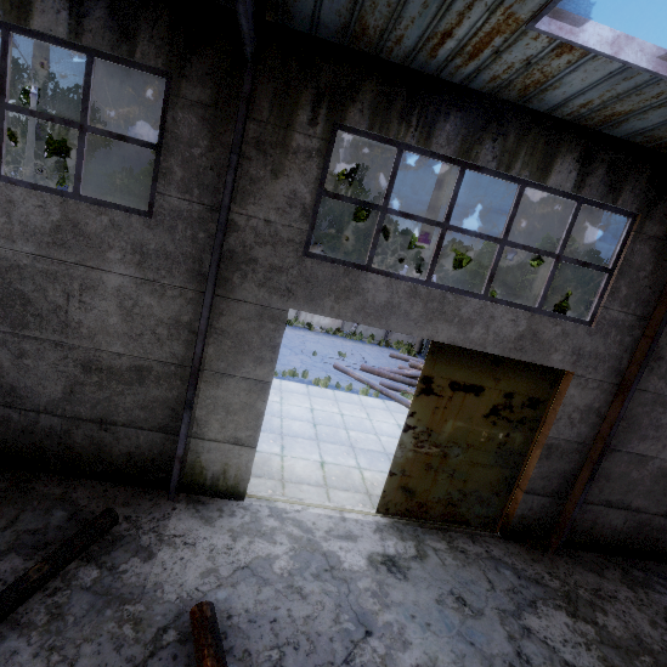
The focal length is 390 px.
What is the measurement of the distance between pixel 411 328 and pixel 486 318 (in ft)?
4.57

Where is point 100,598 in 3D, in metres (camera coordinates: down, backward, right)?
(3.47, -4.98, -3.07)

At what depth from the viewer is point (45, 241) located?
228 inches

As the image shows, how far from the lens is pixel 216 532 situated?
6.55 metres

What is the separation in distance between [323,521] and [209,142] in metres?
6.96

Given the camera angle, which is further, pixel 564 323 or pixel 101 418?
pixel 564 323

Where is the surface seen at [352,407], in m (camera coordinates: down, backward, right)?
(2.57, -13.57, 0.64)

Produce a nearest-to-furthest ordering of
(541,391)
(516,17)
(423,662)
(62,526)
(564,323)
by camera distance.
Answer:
(516,17)
(423,662)
(62,526)
(564,323)
(541,391)

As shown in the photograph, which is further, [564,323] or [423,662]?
[564,323]

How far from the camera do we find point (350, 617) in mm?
5746

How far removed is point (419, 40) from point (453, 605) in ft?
27.9

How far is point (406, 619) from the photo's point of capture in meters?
5.99

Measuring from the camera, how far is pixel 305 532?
7126mm

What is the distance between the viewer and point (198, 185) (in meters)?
5.89

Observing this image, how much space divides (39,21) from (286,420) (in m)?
9.57

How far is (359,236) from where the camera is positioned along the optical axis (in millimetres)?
24336

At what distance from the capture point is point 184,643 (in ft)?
15.6

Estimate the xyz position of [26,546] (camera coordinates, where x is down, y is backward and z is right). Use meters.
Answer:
(3.03, -5.36, -4.39)

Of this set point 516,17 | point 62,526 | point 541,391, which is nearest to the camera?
point 516,17

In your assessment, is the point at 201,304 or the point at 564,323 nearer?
the point at 201,304

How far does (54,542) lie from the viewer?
5.53m

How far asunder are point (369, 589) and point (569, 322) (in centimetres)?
584

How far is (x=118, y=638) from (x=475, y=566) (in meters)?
6.07
